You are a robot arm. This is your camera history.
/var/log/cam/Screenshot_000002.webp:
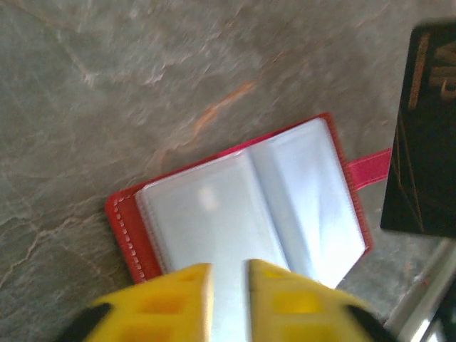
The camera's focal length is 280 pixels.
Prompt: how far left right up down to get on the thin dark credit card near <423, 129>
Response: right: 0.075 metres, up: 0.040 metres

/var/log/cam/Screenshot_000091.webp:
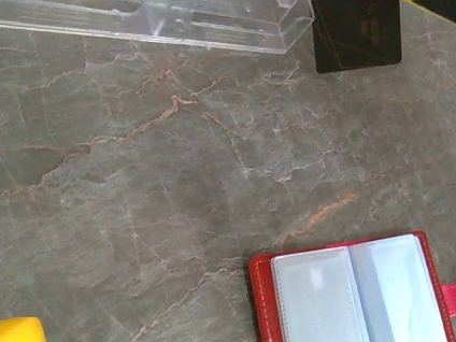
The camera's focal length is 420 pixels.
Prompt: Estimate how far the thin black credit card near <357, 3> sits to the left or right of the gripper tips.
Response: right: 0.064 metres

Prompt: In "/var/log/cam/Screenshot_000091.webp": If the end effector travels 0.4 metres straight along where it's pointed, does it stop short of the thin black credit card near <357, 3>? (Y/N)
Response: N

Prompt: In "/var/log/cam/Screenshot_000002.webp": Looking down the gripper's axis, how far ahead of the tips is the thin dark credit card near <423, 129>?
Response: 0.036 metres

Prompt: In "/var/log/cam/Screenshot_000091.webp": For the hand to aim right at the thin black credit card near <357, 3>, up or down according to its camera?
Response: up

